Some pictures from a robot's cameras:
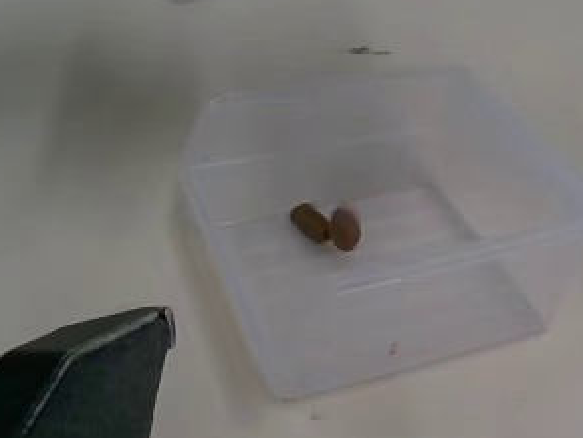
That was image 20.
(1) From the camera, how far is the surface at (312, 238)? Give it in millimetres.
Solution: 283
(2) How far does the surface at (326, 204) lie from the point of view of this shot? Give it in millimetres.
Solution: 301
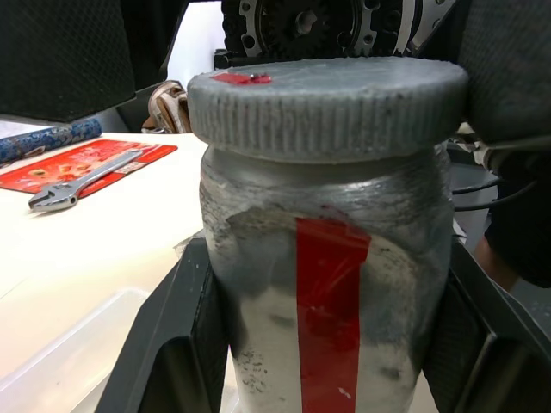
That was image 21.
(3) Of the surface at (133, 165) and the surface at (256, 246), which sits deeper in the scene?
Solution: surface at (133, 165)
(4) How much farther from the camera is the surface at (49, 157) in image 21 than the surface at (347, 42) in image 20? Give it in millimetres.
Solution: 302
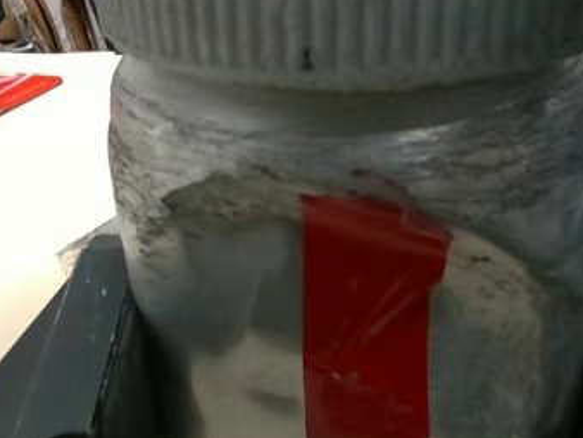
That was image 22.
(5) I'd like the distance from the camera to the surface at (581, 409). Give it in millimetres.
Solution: 72
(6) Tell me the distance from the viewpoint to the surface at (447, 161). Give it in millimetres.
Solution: 56
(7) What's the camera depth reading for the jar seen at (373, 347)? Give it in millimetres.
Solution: 62
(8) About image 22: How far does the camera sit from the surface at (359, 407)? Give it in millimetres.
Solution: 65
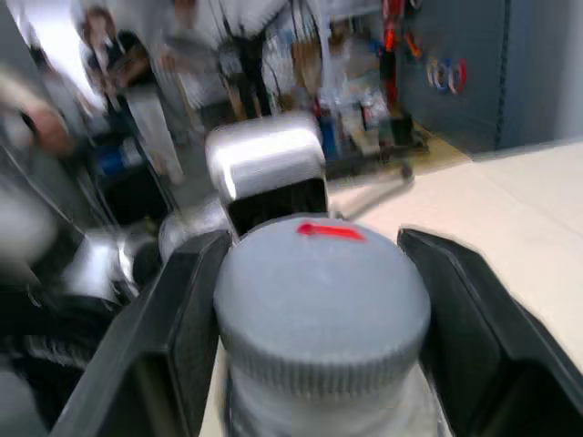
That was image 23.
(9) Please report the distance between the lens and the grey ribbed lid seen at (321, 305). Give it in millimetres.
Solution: 71
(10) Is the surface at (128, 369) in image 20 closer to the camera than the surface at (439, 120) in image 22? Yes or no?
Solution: no
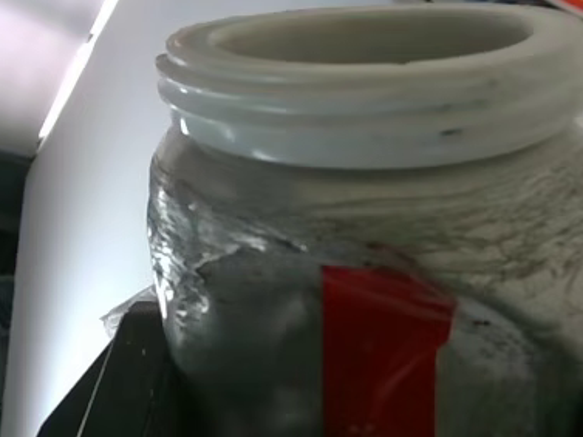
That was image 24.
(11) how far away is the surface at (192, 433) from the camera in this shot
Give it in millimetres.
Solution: 72
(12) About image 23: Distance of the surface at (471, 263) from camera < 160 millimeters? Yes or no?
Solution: yes
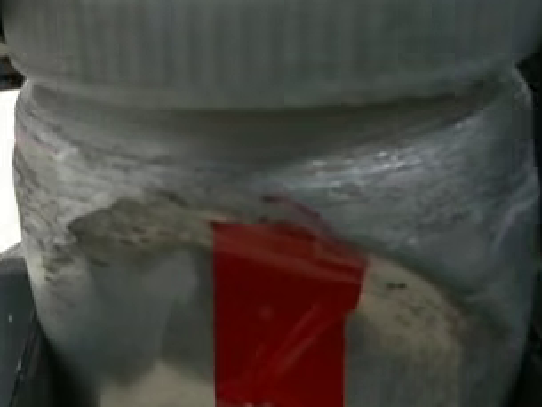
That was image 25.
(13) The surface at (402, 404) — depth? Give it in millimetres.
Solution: 63
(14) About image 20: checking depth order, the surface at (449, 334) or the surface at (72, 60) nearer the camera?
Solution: surface at (449, 334)
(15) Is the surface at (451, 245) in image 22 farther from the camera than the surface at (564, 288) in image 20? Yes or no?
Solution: no
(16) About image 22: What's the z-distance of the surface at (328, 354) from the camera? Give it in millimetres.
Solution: 63
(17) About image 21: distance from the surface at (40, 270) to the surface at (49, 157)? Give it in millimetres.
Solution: 473
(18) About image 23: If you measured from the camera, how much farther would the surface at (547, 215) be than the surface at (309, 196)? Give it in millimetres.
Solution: 293
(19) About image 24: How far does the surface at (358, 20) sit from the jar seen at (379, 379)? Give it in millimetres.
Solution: 44
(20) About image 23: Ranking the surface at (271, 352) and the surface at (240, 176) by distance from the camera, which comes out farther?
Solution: surface at (240, 176)
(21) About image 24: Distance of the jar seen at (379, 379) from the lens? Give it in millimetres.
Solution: 58
